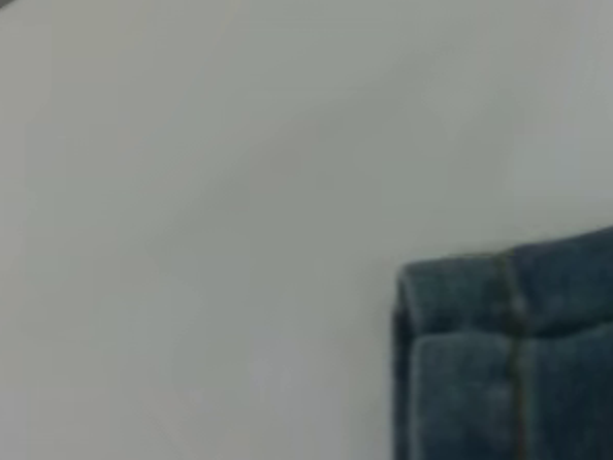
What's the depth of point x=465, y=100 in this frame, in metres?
Roughly 0.189 metres.

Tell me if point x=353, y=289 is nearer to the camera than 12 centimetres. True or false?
false

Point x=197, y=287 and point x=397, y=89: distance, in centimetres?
Close to 4.5 centimetres.

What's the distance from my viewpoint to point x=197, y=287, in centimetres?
20.4 centimetres from the camera.

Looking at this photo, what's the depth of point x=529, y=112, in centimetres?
I'd estimate 18.5 centimetres.

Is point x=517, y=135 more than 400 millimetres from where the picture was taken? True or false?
false

